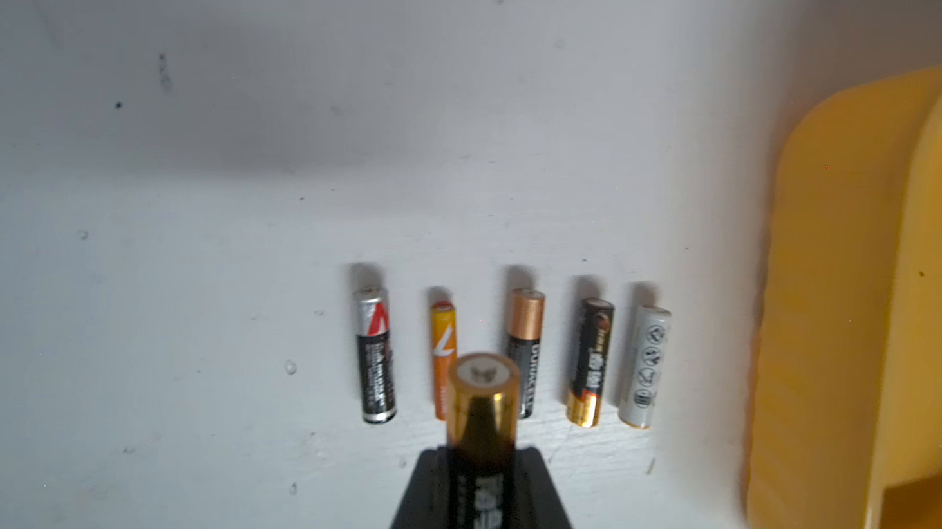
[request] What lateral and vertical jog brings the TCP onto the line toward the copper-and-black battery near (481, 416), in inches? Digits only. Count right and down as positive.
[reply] [0.0, -0.9]
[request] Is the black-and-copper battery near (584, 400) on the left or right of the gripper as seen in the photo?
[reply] right
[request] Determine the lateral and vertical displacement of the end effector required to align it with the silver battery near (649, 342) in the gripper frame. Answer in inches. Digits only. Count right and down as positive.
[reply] [2.8, 1.5]
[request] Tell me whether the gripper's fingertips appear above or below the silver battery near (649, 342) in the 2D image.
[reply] below
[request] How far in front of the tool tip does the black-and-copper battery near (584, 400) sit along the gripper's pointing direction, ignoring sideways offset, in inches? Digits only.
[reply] 2.6
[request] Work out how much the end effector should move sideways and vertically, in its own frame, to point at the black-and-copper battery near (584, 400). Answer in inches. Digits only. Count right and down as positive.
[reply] [1.7, 2.2]
